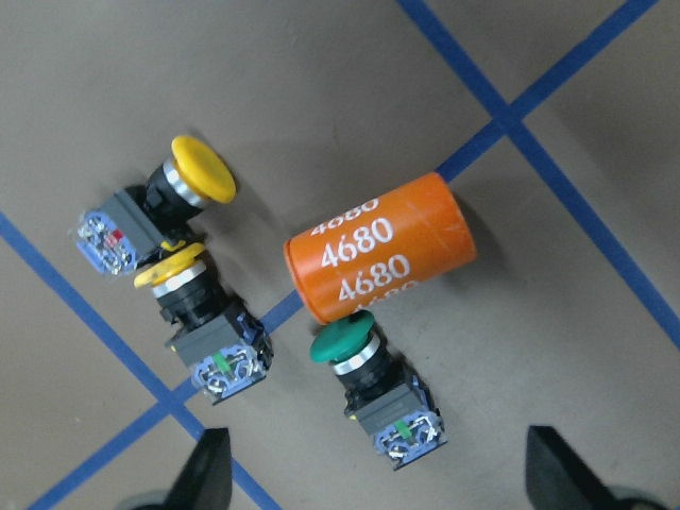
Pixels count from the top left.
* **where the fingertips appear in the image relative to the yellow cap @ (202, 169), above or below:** Below.
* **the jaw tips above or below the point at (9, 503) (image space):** Above.
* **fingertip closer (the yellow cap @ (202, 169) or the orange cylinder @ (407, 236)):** The orange cylinder.
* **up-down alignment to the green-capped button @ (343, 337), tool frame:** Up: 1.0 centimeters.
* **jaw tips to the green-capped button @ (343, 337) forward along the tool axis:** 8.0 centimeters.
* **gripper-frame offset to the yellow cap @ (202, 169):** Left: 7.7 centimeters, up: 9.1 centimeters and forward: 7.7 centimeters.
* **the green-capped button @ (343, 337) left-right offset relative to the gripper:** Left: 1.2 centimeters.
